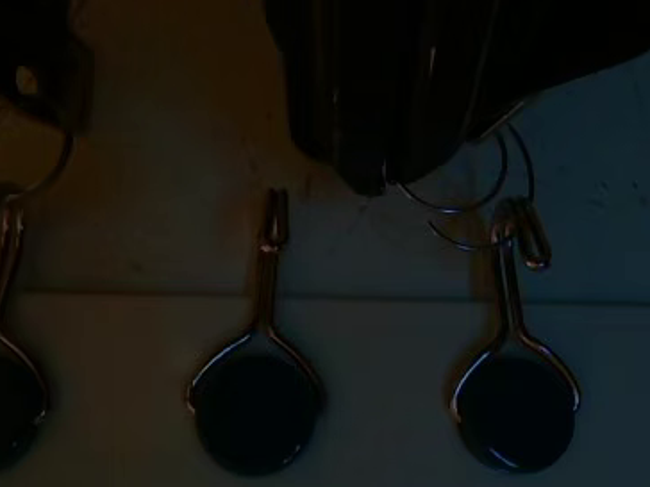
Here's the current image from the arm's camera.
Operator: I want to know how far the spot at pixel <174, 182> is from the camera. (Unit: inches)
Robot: 4.8in
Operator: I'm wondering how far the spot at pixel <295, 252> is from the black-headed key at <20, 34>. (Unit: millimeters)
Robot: 57mm
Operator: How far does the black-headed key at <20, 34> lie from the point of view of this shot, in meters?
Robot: 0.114m
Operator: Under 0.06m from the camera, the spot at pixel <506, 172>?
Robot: nope
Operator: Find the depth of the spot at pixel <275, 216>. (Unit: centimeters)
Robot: 12.2cm
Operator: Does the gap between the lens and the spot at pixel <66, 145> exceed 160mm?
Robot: nope
